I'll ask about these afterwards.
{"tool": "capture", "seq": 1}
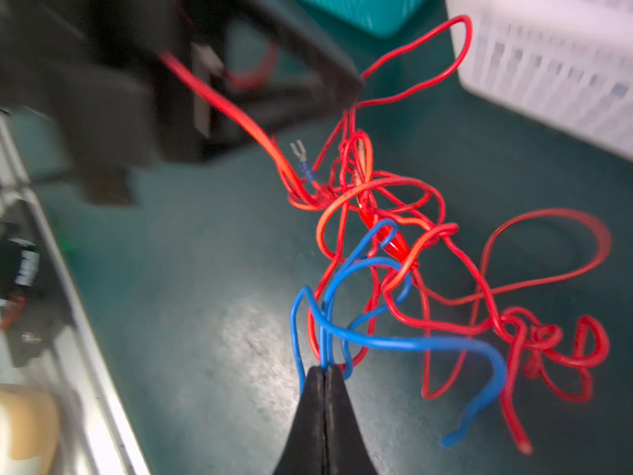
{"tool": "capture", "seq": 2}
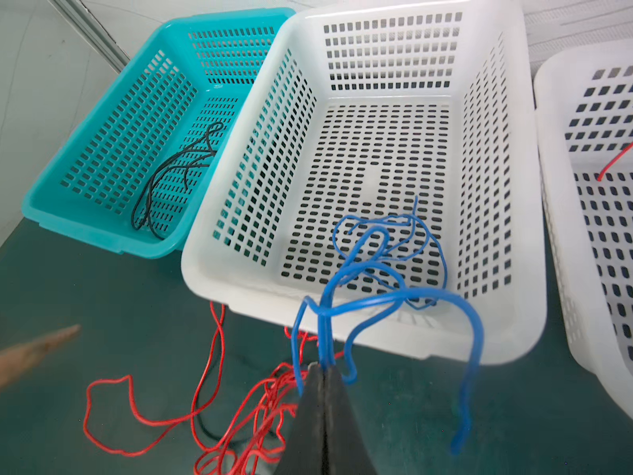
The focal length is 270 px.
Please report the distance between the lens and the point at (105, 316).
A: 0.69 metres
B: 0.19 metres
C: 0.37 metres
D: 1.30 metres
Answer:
C: 0.37 metres
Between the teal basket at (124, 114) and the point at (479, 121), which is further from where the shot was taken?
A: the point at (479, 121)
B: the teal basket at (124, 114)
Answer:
B: the teal basket at (124, 114)
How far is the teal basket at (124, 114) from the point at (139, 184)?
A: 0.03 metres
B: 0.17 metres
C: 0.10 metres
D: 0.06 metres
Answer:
C: 0.10 metres
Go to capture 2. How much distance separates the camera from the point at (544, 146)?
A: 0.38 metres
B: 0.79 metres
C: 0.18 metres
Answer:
C: 0.18 metres
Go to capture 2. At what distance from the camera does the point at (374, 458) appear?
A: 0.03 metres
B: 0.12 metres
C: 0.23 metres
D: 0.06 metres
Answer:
C: 0.23 metres
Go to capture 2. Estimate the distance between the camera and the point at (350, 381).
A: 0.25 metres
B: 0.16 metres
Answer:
A: 0.25 metres
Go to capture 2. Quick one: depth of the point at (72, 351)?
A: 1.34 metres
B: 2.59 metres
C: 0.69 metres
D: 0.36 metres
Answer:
D: 0.36 metres
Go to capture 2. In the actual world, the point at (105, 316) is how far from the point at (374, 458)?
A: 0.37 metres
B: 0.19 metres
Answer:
A: 0.37 metres
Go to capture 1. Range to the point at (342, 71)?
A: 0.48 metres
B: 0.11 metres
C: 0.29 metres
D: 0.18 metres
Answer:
B: 0.11 metres
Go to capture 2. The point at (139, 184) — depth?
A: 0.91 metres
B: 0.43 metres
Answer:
B: 0.43 metres
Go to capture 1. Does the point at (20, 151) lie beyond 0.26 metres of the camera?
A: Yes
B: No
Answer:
A: Yes
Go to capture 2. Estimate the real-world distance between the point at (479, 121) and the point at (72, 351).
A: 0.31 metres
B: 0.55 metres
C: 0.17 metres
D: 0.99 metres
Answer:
B: 0.55 metres
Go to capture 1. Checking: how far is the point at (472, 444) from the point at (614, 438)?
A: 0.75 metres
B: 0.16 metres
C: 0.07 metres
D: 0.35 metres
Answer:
C: 0.07 metres
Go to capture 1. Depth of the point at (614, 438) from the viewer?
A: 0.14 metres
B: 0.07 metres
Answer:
A: 0.14 metres
